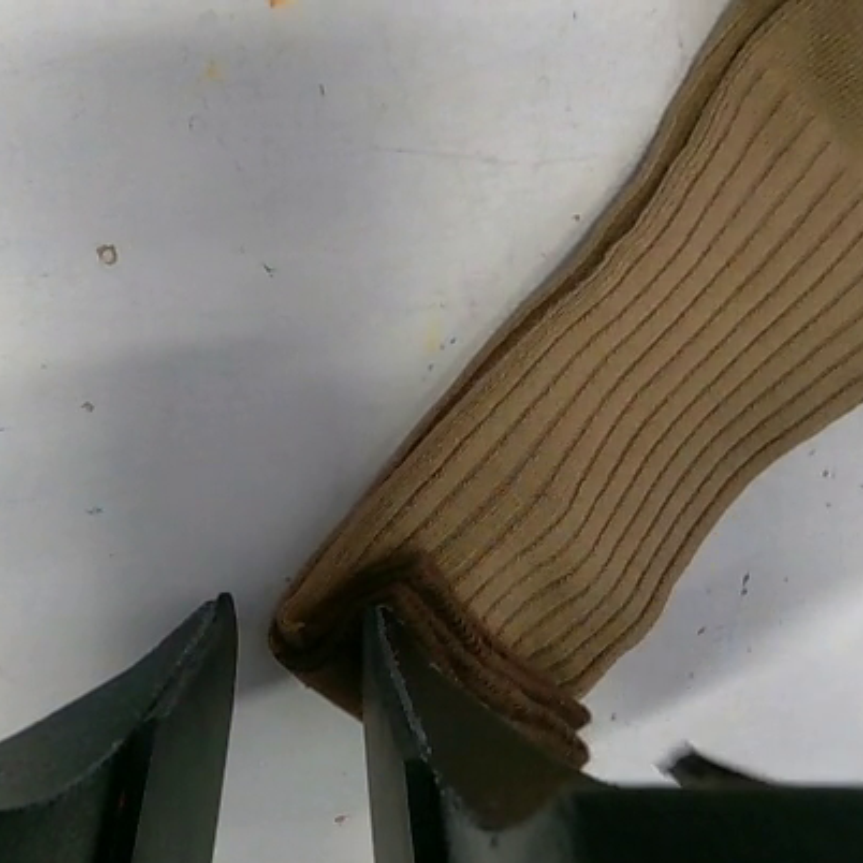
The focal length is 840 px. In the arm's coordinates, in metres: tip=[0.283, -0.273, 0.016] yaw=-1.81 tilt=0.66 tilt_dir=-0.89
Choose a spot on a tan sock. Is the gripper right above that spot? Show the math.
Tan sock: pixel (816, 209)
Spot straight below the gripper: (287, 610)
Error right in the picture ≈ 0.106 m
Error up in the picture ≈ 0.069 m
Picture right, in the arm's axes = (cos(yaw), sin(yaw)) = (cos(-1.81), sin(-1.81)) = (-0.237, -0.972)
Picture up, in the arm's axes = (-sin(yaw), cos(yaw)) = (0.972, -0.237)
Move = error right · picture right + error up · picture up = 0.106 · (-0.237, -0.972) + 0.069 · (0.972, -0.237) = (0.042, -0.119) m
Goal = tip + move = (0.283, -0.273) + (0.042, -0.119) = (0.325, -0.392) m
Length of the move = √(0.042² + (-0.119)²) = 0.126 m
Lined up (within 0.02 m)? 0.126 ≥ 0.02, so no
